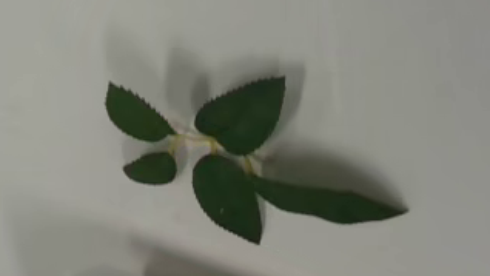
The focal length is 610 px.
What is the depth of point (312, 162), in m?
0.295
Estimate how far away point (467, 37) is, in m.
0.232
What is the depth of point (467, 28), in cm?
23.0
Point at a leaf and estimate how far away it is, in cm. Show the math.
Location: (242, 121)
Edge pixels: (234, 89), (259, 146)
Size in pixels = sqrt((259 - 234)^2 + (146 - 89)^2) = 62 px
Physical size: about 3.0 cm
Distance = focal length * physical size / size in pixels = 610 * 3.0 / 62 = 29.5 cm
